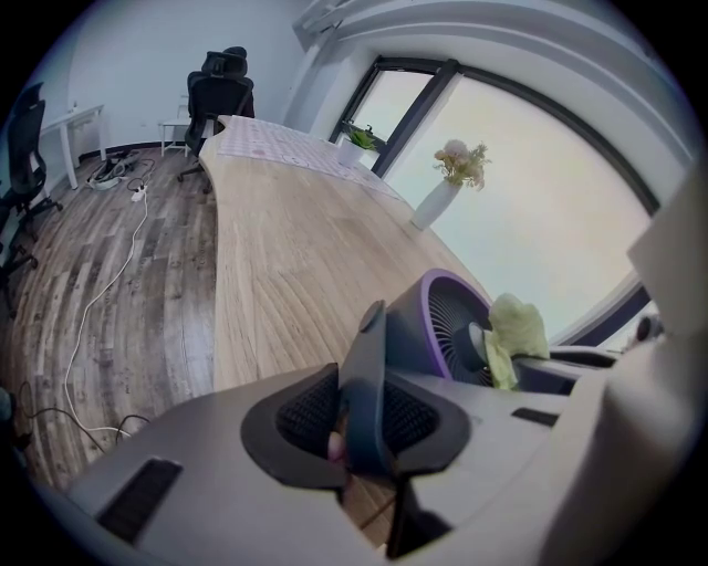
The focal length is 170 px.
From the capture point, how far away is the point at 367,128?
1.301 meters

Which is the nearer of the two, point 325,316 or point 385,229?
point 325,316

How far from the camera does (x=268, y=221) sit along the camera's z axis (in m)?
0.204

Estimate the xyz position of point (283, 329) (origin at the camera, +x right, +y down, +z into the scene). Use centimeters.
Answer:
(-5.9, 3.9, 13.4)

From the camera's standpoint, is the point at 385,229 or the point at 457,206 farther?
the point at 457,206

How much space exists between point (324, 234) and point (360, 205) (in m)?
0.204

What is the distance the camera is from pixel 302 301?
0.525 ft

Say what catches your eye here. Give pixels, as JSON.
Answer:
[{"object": "fan", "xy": [443, 321]}]

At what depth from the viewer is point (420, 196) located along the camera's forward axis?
1.067m

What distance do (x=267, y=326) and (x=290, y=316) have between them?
2.3 centimetres

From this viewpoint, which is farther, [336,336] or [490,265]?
[490,265]

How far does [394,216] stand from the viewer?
475 millimetres

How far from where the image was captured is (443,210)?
1.549 feet

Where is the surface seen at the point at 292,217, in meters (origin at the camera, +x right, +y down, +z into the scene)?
(-0.091, -0.101, 0.234)

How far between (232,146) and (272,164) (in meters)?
0.143

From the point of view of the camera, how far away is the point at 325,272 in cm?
19.9

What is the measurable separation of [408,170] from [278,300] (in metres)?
1.396

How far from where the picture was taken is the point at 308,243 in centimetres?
21.5
